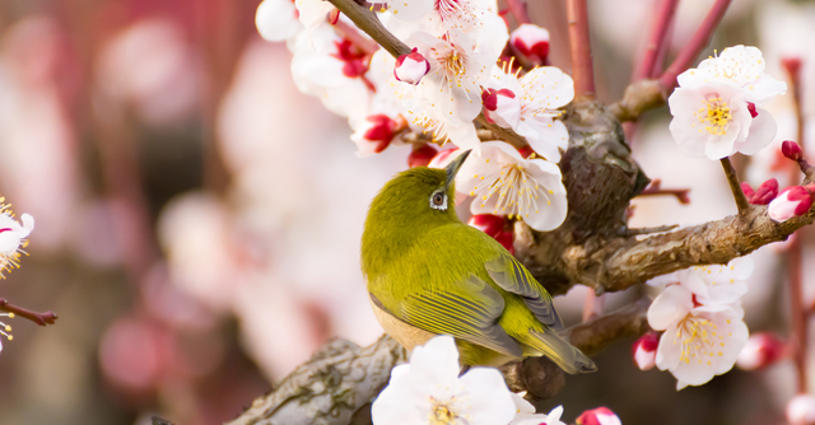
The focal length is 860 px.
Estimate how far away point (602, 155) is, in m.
0.24
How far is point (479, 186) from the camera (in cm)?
24.0
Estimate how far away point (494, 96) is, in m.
0.21
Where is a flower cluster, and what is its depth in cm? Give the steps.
Position in the image: (701, 321)
Endpoints: (679, 388), (717, 266)
Size in the image = √((717 − 679)² + (388 − 266)²) = 128 px
True size ≈ 3.5 cm
Depth = focal length × true size / size in the image = 860 × 3.5 / 128 = 23.5 cm
